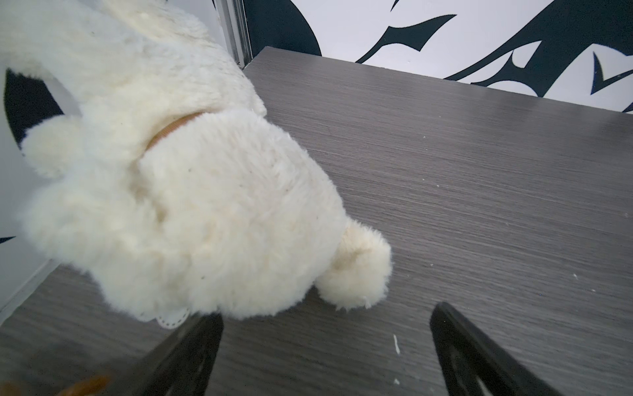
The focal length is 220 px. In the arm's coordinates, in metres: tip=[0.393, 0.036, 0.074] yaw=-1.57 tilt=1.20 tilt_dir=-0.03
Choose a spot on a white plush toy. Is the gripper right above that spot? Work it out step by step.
White plush toy: pixel (185, 204)
Spot straight below the gripper: (314, 344)
Error right in the image ≈ -0.053 m
Error up in the image ≈ 0.027 m
Image right, in the arm's axes = (cos(yaw), sin(yaw)) = (cos(-1.57), sin(-1.57)) = (0.001, -1.000)
Image up, in the arm's axes = (-sin(yaw), cos(yaw)) = (1.000, 0.001)
Move = error right · image right + error up · image up = -0.053 · (0.001, -1.000) + 0.027 · (1.000, 0.001) = (0.027, 0.053) m
Goal = tip + move = (0.393, 0.036) + (0.027, 0.053) = (0.420, 0.089) m
Distance to move = √(0.027² + 0.053²) = 0.059 m
Lined up (within 0.02 m)? 0.059 ≥ 0.02, so no
